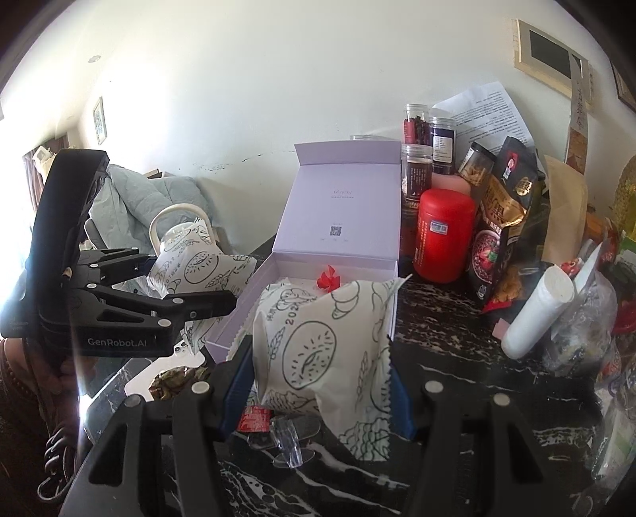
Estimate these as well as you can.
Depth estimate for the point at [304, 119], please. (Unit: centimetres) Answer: 57.6 centimetres
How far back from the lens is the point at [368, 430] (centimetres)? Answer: 9.3 centimetres
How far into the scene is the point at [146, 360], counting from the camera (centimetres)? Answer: 32.0 centimetres
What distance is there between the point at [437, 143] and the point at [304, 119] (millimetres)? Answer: 372 millimetres
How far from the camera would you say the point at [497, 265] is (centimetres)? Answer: 30.4 centimetres
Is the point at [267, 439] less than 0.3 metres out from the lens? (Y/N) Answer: Y
